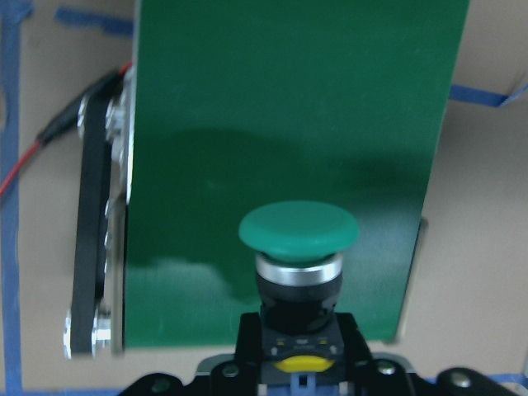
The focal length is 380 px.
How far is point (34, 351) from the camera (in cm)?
25.4
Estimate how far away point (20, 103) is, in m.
0.216
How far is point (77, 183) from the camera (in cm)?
23.4
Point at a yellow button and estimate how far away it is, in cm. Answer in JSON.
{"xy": [299, 363], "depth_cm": 11.6}
